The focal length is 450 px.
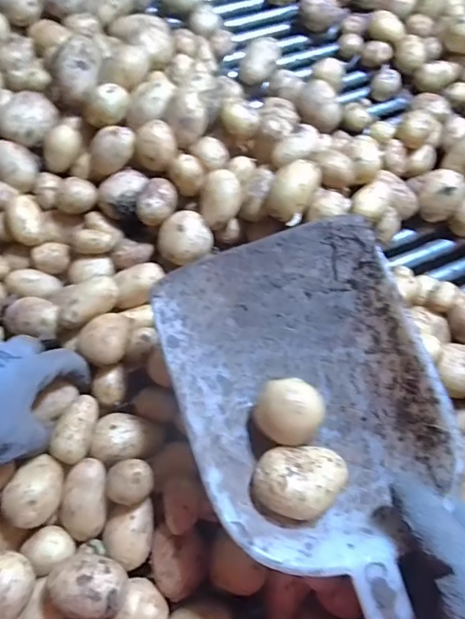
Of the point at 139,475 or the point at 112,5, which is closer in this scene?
the point at 139,475

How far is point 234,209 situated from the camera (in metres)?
0.458

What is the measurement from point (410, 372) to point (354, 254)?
0.105 m

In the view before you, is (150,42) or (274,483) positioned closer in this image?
(274,483)

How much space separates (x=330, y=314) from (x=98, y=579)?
0.269m

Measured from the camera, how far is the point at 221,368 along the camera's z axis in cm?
37.8

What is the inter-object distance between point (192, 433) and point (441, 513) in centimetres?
17.2

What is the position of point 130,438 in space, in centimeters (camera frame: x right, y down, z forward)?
(-8.9, 11.2, 39.4)

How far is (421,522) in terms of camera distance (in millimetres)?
279

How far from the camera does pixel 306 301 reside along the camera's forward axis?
38.5 cm

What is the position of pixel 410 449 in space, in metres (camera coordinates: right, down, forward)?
(0.135, 0.106, 0.343)

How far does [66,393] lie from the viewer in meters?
0.409

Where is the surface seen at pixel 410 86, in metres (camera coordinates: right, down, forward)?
(0.245, -0.309, 0.624)

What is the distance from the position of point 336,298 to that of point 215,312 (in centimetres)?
10.3

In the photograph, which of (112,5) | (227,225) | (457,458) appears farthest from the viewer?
(112,5)

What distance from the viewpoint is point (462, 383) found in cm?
38.9

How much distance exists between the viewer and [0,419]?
324mm

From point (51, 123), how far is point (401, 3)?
531 mm

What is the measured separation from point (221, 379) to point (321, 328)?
0.095 metres

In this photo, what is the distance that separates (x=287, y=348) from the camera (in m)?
0.388

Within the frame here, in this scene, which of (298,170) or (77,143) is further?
(77,143)

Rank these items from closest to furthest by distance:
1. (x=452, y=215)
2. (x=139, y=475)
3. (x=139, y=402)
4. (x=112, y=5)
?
(x=139, y=475)
(x=139, y=402)
(x=452, y=215)
(x=112, y=5)

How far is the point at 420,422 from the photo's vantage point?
335 mm
